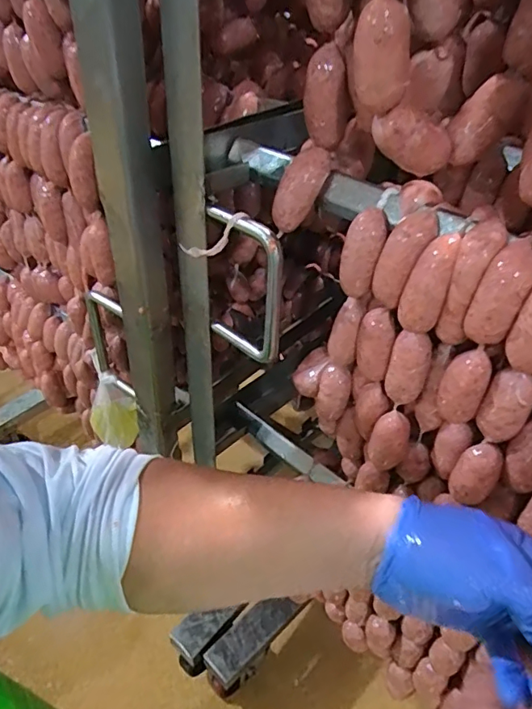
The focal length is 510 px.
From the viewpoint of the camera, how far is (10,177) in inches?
24.41

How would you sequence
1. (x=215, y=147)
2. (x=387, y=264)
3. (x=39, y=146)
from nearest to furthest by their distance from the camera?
(x=387, y=264), (x=215, y=147), (x=39, y=146)

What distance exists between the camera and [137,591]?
312mm

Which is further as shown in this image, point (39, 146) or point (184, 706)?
point (184, 706)

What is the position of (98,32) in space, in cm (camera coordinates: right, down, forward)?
(-11.7, -22.6, 35.2)

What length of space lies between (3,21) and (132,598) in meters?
0.557

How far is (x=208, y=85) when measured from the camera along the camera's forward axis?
608mm

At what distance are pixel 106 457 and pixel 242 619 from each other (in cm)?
94.1

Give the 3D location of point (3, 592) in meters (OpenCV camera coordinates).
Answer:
(-0.152, 0.138, 0.290)

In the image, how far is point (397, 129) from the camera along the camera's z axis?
31.3 cm

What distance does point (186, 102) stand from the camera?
1.176 feet

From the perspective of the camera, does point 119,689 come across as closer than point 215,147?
No

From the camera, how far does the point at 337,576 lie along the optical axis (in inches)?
12.80

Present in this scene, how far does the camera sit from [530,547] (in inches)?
12.04

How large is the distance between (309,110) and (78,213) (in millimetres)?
302

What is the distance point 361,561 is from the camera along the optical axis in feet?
1.054

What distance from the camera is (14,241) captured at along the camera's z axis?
71.4cm

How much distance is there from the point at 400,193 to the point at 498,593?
26.1 centimetres

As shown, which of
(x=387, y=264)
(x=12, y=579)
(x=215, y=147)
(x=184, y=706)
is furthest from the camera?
(x=184, y=706)

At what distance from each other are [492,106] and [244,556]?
317mm

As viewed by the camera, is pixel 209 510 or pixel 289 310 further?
pixel 289 310

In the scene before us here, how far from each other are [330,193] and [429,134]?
0.103 metres

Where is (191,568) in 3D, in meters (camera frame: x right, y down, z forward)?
(-0.045, 0.130, 0.308)
